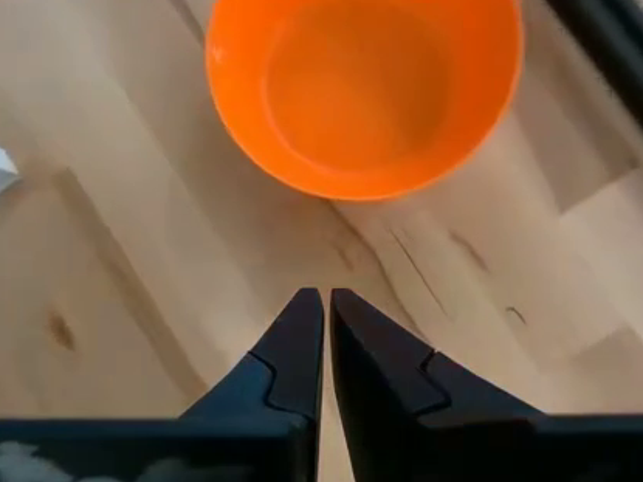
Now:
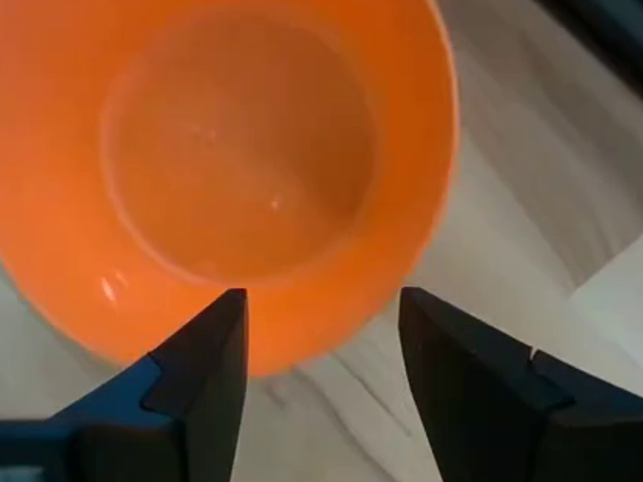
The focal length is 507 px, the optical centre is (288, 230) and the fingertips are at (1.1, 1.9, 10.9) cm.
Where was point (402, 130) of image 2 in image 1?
[471, 87]
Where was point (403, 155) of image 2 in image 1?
[469, 103]
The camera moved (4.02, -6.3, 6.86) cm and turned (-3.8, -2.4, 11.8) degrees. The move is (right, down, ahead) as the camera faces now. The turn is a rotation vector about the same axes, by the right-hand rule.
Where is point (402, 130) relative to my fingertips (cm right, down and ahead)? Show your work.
Match in image 1: (471, 87)
Lens distortion: small
Without the rotation = (471, 87) rotated by (3.8, 2.4, -11.8) degrees = (462, 9)
Shift in y = 9 − 130 = -121 px
Pixels from centre = 9 − 230 = -221 px
Depth = (focal length × move down − pixels from centre × move ahead) ÷ shift = (507 × (-6.3) − (-221) × 6.86) ÷ (-121) = (-3194.1 − (-1516.06)) ÷ (-121) = -1678.04 ÷ (-121) = 13.9 cm
Right of the camera = (x − centre x) × depth ÷ focal length = (402 − 288) × 13.9 ÷ 507 = 3.1 cm
Down from the camera = (y − centre y) × depth ÷ focal length = (130 − 230) × 13.9 ÷ 507 = -2.7 cm
From the fingertips = (right, down, depth) − fingertips = (3.1, -2.7, 13.9) − (1.1, 1.9, 10.9) = (2.0, -4.6, 3.0) cm
Between the fingers? no
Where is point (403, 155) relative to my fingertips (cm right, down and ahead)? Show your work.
Match in image 1: (469, 103)
Lens distortion: small
Without the rotation = (469, 103) rotated by (3.8, 2.4, -11.8) degrees = (463, 26)
Shift in y = 26 − 155 = -129 px
Pixels from centre = 26 − 230 = -204 px
Depth = (focal length × move down − pixels from centre × move ahead) ÷ shift = (507 × (-6.3) − (-204) × 6.86) ÷ (-129) = (-3194.1 − (-1399.44)) ÷ (-129) = -1794.66 ÷ (-129) = 13.9 cm
Right of the camera = (x − centre x) × depth ÷ focal length = (403 − 288) × 13.9 ÷ 507 = 3.2 cm
Down from the camera = (y − centre y) × depth ÷ focal length = (155 − 230) × 13.9 ÷ 507 = -2.1 cm
From the fingertips = (right, down, depth) − fingertips = (3.2, -2.1, 13.9) − (1.1, 1.9, 10.9) = (2.1, -4.0, 3.0) cm
Between the fingers? no
